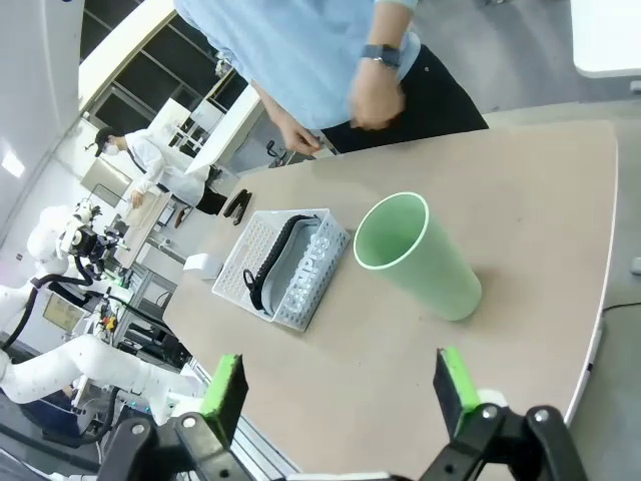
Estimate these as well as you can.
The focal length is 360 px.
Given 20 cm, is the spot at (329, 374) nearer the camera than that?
No
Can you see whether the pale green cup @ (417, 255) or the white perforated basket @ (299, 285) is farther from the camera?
The white perforated basket is the farther one.
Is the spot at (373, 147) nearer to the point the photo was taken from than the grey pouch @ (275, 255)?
No
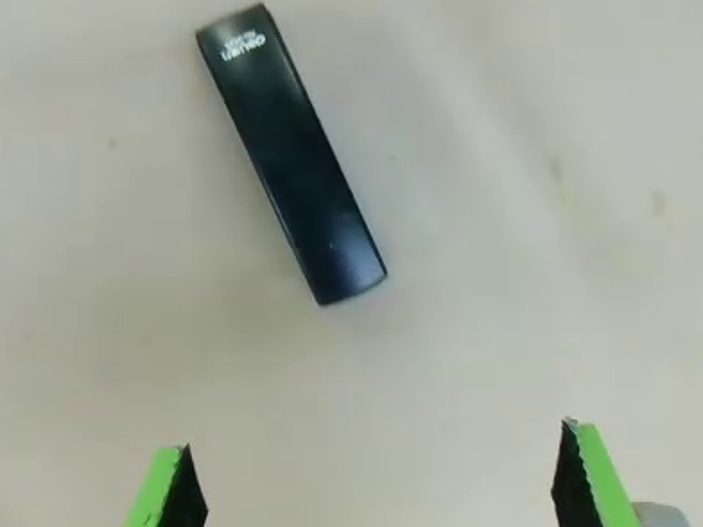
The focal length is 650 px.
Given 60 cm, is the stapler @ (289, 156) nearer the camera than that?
Yes
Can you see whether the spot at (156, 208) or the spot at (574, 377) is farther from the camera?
The spot at (574, 377) is the farther one.
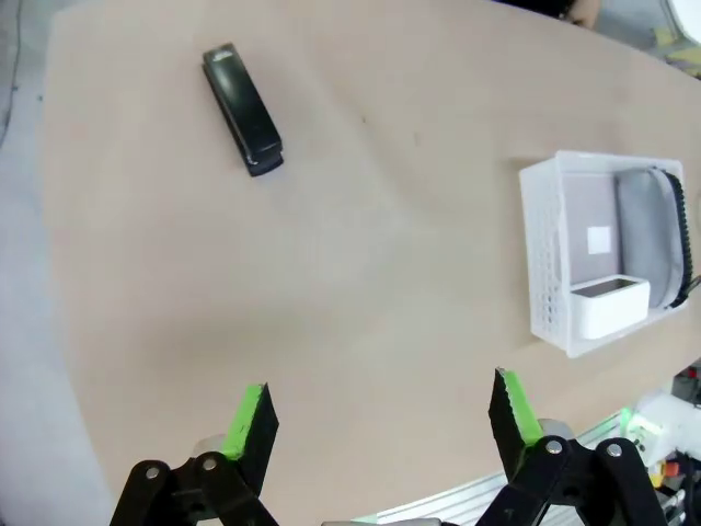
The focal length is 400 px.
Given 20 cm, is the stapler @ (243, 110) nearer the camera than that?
No
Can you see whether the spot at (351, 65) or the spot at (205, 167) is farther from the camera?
The spot at (351, 65) is the farther one.
